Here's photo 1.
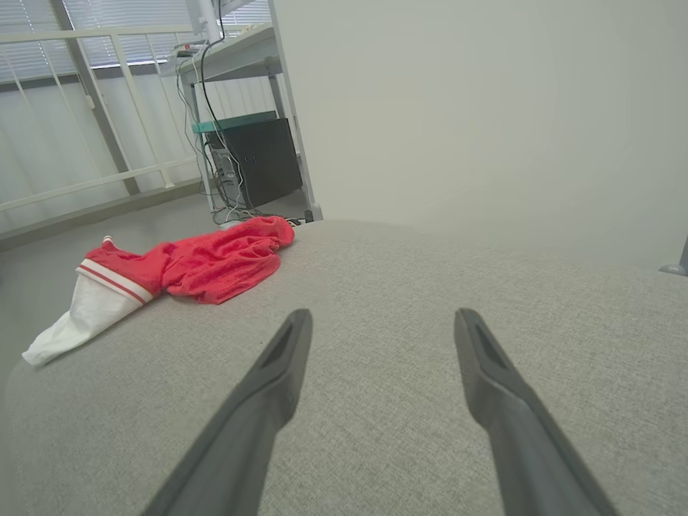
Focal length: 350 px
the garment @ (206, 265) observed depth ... 42 cm
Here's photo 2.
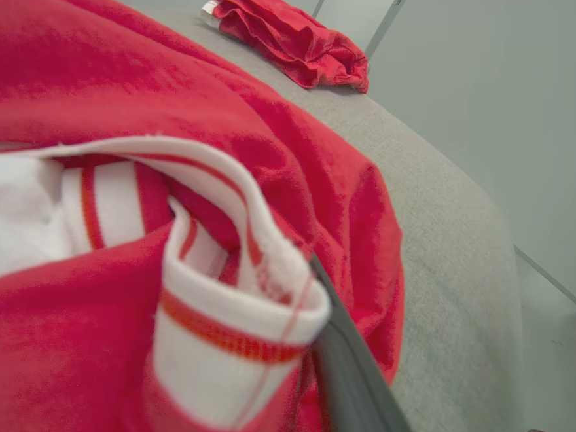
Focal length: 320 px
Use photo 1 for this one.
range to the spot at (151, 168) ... 257 cm
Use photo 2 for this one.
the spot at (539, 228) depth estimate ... 87 cm
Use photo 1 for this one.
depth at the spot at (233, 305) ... 37 cm
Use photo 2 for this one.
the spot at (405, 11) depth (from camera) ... 88 cm
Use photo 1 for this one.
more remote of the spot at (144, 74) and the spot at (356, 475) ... the spot at (144, 74)
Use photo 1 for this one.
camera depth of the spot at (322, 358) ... 26 cm
